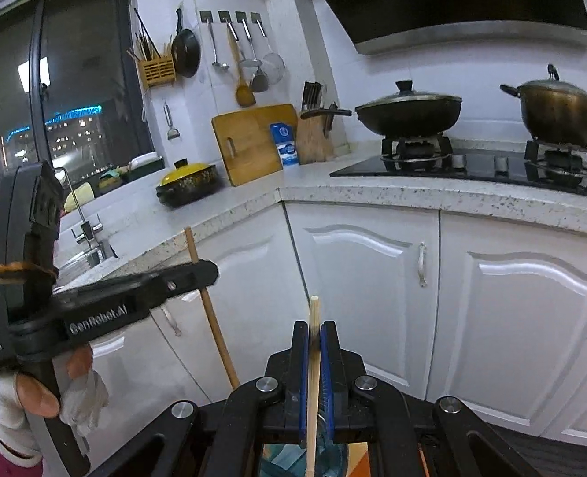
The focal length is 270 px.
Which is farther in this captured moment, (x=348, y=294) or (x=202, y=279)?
(x=348, y=294)

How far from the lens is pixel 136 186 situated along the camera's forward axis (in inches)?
38.11

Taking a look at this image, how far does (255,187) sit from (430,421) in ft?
2.720

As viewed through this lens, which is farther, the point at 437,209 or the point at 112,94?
the point at 112,94

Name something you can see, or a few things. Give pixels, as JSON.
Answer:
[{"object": "paler chopstick", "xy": [313, 389]}]

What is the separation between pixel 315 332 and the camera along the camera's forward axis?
111 mm

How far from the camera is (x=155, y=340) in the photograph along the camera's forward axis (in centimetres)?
56.0

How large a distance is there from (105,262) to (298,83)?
1010 millimetres

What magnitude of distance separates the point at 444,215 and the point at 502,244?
0.128m

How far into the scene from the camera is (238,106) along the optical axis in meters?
0.963

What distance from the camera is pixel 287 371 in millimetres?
84

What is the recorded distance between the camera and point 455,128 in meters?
0.819

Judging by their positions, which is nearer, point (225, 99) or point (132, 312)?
point (132, 312)

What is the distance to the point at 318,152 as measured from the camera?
3.413ft

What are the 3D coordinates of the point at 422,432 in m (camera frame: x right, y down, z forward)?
(0.035, 0.053, 0.054)

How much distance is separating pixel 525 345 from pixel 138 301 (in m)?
0.675

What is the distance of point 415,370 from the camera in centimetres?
68.9

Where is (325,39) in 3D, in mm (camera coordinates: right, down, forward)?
(130, -912, 988)
